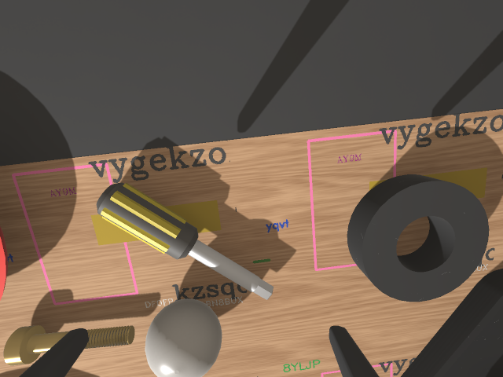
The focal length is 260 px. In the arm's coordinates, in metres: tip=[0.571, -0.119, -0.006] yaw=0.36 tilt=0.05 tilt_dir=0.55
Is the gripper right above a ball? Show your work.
Ball: pixel (183, 339)
Spot straight below the gripper: (217, 271)
Offset right in the image ≈ -0.015 m
Offset up in the image ≈ -0.022 m
Image right, in the arm's axes = (cos(yaw), sin(yaw)) = (cos(0.36), sin(0.36)) = (0.936, 0.352)
Image up, in the arm's axes = (-sin(yaw), cos(yaw)) = (-0.352, 0.936)
Move = offset right * image right + offset up * image up = -0.015 * (0.936, 0.352) + (-0.022) * (-0.352, 0.936) = (-0.006, -0.026) m
Target = tip + move = (0.571, -0.119) + (-0.006, -0.026) = (0.565, -0.145) m
Distance to move = sqrt((-0.006)^2 + (-0.026)^2) = 0.027 m
Lined up (within 0.02 m)? 0.027 >= 0.02, so no
